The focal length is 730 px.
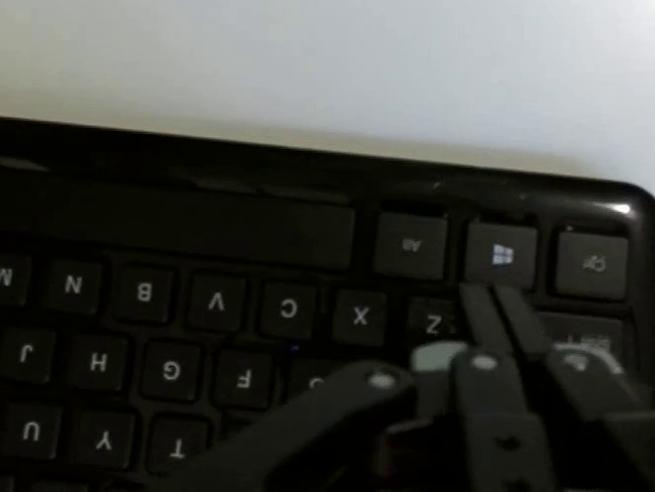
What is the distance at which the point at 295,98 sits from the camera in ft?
0.694

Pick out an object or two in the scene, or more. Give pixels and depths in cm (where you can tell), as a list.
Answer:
- Shift key (587,337)
- Ctrl key (591,264): 18.6 cm
- Alt key (409,245): 18.9 cm

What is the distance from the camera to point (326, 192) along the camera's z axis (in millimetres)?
194

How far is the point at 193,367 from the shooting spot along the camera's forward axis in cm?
18.8

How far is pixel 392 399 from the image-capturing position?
0.377ft

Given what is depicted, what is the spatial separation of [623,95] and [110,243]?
0.487ft

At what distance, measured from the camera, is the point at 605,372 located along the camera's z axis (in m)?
0.124

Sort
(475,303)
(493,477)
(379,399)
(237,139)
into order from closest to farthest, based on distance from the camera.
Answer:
1. (493,477)
2. (379,399)
3. (475,303)
4. (237,139)

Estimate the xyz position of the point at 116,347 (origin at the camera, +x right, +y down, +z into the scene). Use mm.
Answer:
(-55, 26, 190)

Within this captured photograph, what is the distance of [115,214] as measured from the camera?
19.5 centimetres

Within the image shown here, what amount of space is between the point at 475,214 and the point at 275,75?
0.071 meters

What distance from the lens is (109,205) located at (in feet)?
0.642

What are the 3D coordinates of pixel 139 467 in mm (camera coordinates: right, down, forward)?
(-49, 57, 189)

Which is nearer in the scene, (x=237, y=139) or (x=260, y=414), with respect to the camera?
(x=260, y=414)

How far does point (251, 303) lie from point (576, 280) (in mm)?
85

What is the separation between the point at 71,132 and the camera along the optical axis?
0.202 metres

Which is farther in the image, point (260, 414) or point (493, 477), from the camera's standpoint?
point (260, 414)

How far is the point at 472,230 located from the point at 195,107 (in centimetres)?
8.8
